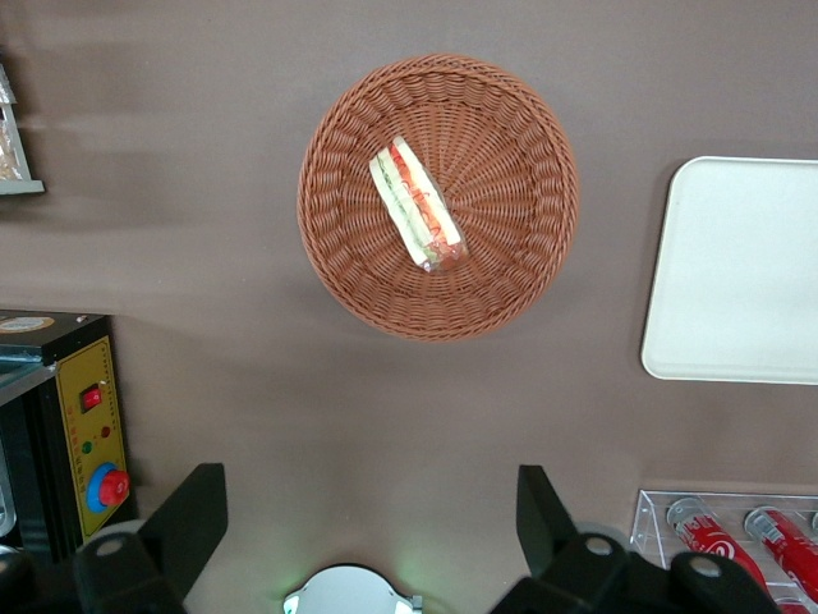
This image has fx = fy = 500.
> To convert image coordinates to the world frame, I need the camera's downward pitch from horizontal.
about 74°
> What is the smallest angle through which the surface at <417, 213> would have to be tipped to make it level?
about 43°
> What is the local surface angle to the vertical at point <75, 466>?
about 1°
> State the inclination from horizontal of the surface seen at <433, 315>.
about 53°
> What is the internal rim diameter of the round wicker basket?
about 27.4 centimetres
